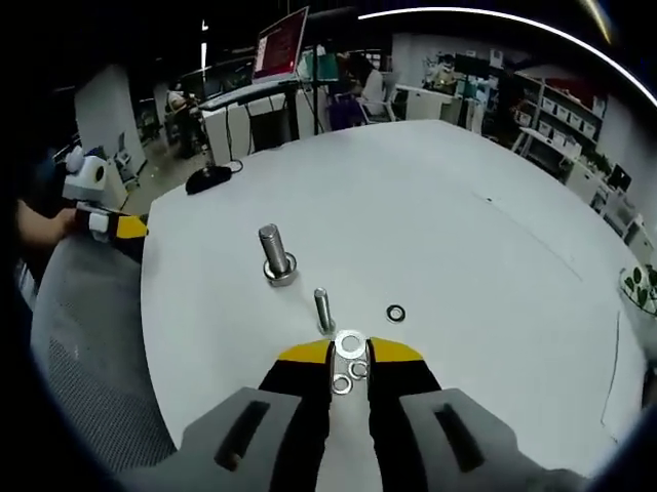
Estimate how far the white table near (462,226) lies from the point at (161,296) in the physical scene. Measure in cm. A rough figure will do. Format: JSON -> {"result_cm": 43}
Distance between the thicker bolt near (274,254) and the slim threaded stud near (323,310) please
Measure in cm. A rough figure will do. Format: JSON -> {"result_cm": 7}
Which of the two, the point at (274,97) or the thicker bolt near (274,254), is further from the camera? Format: JSON -> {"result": "point at (274,97)"}
I need to know which is nearer the camera, the slim threaded stud near (323,310) or the white table near (462,226). Format: JSON -> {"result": "slim threaded stud"}
